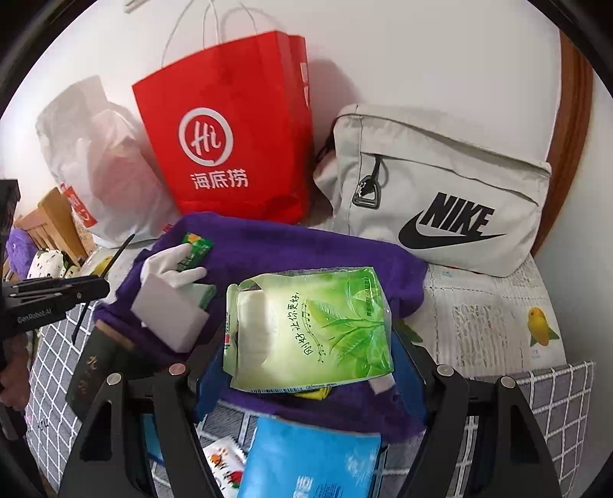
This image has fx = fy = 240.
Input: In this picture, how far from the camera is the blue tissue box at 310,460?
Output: 4.4 inches.
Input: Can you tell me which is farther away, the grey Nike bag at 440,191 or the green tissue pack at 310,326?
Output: The grey Nike bag.
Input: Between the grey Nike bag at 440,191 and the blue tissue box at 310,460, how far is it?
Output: 10.9 inches.
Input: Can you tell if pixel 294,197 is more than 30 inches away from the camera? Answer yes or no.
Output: No.
